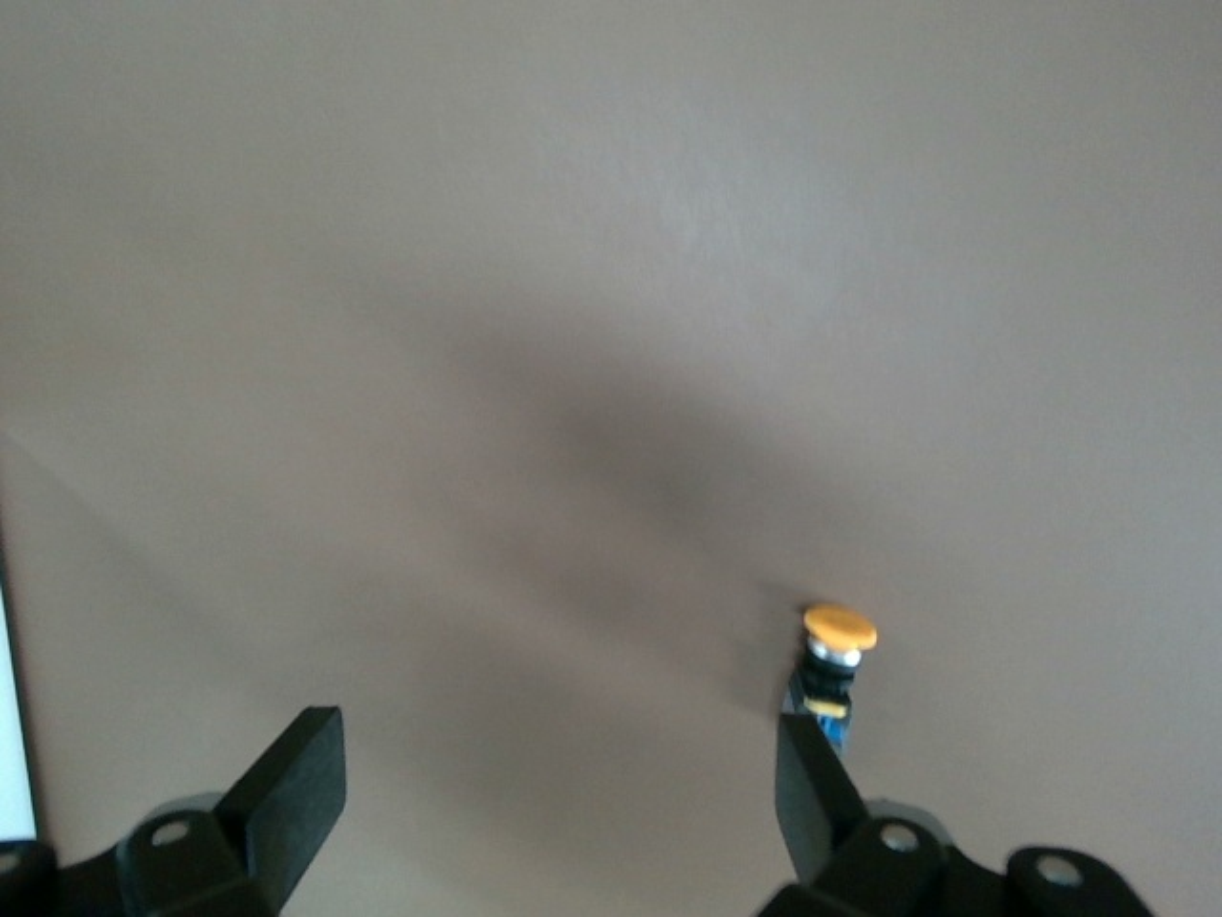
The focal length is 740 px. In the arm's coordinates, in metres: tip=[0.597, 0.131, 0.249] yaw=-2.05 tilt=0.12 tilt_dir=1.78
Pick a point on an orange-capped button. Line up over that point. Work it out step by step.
Orange-capped button: at (839, 660)
Going straight down, the gripper lands at: (634, 481)
Offset right in the picture ≈ 0.110 m
Offset up in the picture ≈ -0.090 m
Picture right, in the arm's axes = (cos(yaw), sin(yaw)) = (cos(-2.05), sin(-2.05)) = (-0.461, -0.887)
Picture up, in the arm's axes = (-sin(yaw), cos(yaw)) = (0.887, -0.461)
Move = offset right × picture right + offset up × picture up = 0.110 × (-0.461, -0.887) + (-0.090) × (0.887, -0.461) = (-0.131, -0.056) m
Target = tip + move = (0.597, 0.131) + (-0.131, -0.056) = (0.466, 0.075) m
Distance to move = √((-0.131)² + (-0.056)²) = 0.142 m
Lined up already (within 0.02 m)? 0.142 ≥ 0.02, so no
